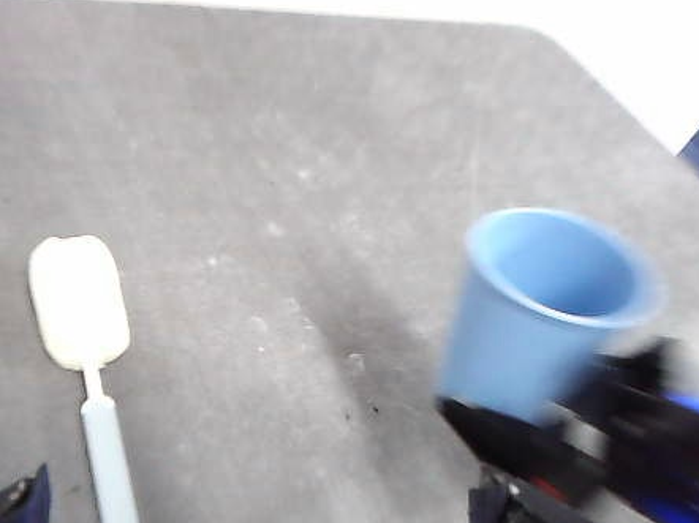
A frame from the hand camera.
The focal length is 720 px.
<question>Longest side of the cup located at (555, 283) — how long (centimetres)? Leave out the unit.</question>
<answer>11.2</answer>
<question>i need the depth for the cup located at (555, 283)
I need it in centimetres. Leave out the unit.</question>
<answer>39.8</answer>
